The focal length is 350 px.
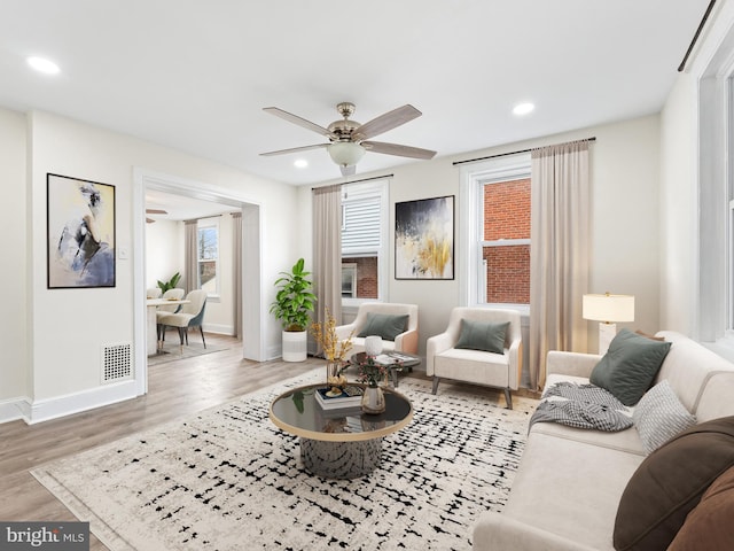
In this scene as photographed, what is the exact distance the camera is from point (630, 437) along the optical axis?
68.9 inches

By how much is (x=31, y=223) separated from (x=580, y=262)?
201 inches

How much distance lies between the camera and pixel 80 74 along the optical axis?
101 inches

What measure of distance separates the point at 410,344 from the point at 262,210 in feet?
9.42

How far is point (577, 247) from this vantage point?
11.8 ft

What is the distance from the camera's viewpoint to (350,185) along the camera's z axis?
17.3 ft

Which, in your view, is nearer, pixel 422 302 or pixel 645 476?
pixel 645 476

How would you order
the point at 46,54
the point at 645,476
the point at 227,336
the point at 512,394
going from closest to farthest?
the point at 645,476
the point at 46,54
the point at 512,394
the point at 227,336

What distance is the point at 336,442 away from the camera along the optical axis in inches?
83.1

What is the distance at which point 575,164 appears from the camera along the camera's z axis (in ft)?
11.8

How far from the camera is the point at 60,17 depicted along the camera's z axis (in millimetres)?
1998

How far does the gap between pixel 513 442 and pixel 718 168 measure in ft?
7.27

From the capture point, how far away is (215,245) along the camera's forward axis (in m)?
8.07

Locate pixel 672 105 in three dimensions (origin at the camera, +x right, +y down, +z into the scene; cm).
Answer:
(244, -136, 283)

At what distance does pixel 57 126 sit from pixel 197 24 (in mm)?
2134

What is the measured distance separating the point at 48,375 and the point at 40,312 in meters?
0.56

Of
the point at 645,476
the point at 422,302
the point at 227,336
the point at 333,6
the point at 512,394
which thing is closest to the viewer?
the point at 645,476

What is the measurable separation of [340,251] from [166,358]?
3032 mm

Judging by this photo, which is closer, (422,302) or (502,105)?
(502,105)

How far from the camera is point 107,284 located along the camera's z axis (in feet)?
11.5

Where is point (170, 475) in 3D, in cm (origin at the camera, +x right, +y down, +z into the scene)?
(-121, 123, 218)

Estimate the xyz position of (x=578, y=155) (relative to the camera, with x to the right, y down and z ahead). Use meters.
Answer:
(2.14, -1.21, 3.60)

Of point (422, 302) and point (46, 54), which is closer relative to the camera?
point (46, 54)
